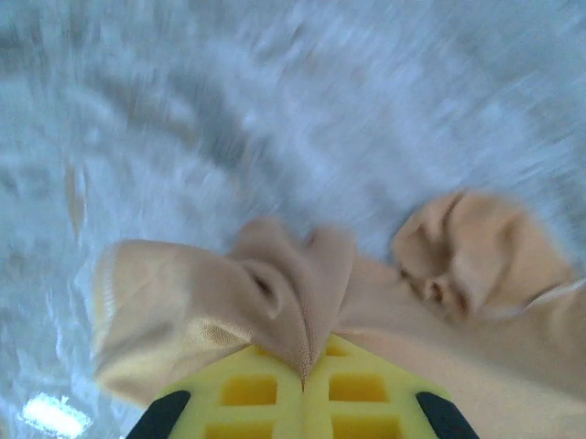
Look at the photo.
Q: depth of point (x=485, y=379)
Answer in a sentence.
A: The estimated depth of point (x=485, y=379) from the camera is 26.5 centimeters.
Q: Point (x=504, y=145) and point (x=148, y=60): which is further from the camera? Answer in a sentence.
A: Of point (x=504, y=145) and point (x=148, y=60), the one with the larger depth is point (x=504, y=145).
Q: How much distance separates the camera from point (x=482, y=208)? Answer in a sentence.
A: Looking through the camera, point (x=482, y=208) is about 32.6 centimeters away.
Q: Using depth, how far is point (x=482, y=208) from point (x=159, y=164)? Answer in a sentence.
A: Measured point to point, point (x=482, y=208) and point (x=159, y=164) are 28.0 centimeters apart.
